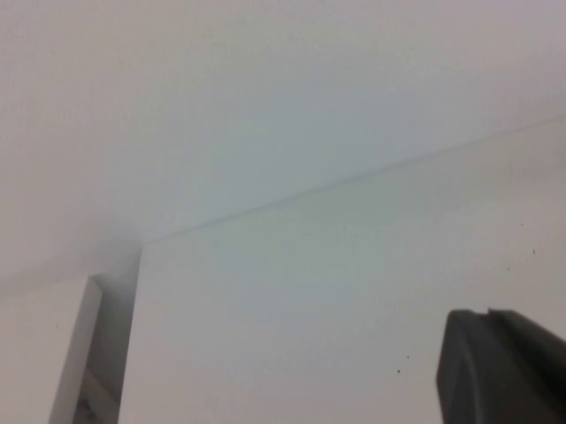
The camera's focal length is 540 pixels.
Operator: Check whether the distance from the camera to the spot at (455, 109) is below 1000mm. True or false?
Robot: True.
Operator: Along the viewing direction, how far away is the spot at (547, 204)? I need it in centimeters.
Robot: ~50.5cm.
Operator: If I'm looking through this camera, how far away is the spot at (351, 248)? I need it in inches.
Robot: ~21.5in.
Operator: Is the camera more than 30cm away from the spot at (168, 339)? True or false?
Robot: True.
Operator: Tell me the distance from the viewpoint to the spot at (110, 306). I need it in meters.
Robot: ~0.709m.
